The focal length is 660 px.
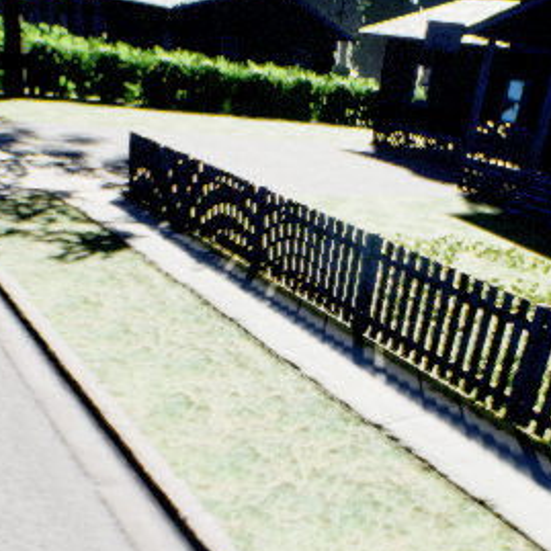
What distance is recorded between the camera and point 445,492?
195 inches

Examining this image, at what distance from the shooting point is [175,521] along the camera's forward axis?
4.52 meters

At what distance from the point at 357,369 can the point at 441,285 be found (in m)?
1.29

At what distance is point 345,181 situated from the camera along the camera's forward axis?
19.8 meters

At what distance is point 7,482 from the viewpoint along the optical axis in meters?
4.77

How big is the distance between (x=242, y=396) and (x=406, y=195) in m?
13.7

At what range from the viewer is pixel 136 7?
43.8 metres

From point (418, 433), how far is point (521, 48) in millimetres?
18779

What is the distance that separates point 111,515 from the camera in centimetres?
453

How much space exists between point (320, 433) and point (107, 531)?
2.04m

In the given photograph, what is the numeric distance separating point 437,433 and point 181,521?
2611 millimetres

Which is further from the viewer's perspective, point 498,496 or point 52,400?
point 52,400

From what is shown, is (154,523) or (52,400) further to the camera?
(52,400)

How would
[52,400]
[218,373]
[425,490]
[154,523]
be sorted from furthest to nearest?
1. [218,373]
2. [52,400]
3. [425,490]
4. [154,523]

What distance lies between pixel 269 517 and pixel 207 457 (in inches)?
33.3

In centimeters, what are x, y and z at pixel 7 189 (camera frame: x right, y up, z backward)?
(-497, 151, -1312)

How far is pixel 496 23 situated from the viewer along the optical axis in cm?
1901

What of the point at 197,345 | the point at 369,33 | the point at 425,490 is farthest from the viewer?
the point at 369,33

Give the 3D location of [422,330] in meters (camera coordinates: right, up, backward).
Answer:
(1.69, -0.65, -7.29)

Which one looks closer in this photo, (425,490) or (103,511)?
(103,511)

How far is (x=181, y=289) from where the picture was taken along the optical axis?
28.9 ft

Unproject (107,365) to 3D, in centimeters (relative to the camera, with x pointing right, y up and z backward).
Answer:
(-161, -91, -648)

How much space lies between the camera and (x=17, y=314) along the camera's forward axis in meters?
7.72
